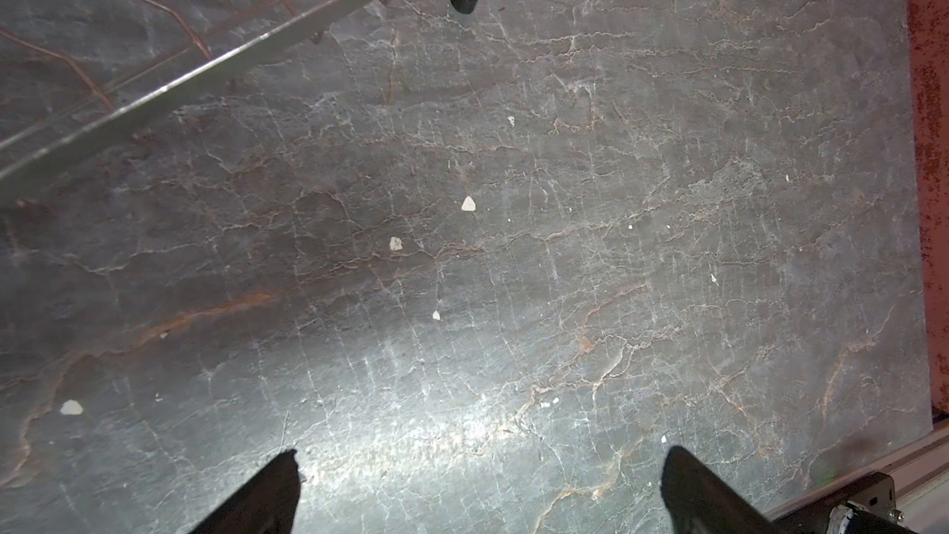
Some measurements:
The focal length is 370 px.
### Which way should the gripper drift, left or right, to steer clear of the dish rack at <83, 120>?
Right

### If this photo were printed across a two-page spread, which page would the dish rack at <83, 120> be on, left or right?
Left

